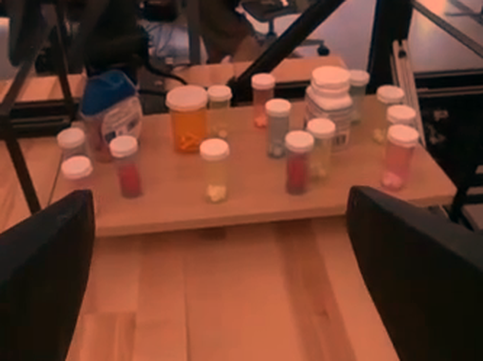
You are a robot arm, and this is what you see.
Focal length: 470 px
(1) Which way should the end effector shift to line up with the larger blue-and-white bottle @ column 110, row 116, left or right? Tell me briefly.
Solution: Hmm, left.
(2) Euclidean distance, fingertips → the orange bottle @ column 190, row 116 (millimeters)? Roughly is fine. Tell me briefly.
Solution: 396 mm.
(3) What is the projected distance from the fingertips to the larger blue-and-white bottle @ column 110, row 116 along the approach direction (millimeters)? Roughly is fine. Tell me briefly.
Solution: Estimated 373 mm.
